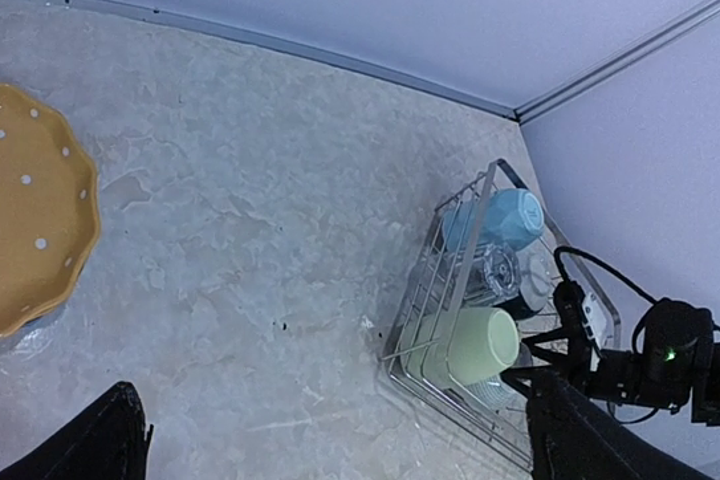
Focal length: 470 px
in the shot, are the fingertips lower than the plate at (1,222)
yep
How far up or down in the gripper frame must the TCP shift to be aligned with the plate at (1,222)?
5.5 cm down
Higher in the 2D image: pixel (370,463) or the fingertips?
the fingertips
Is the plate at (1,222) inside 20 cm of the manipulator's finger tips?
nope
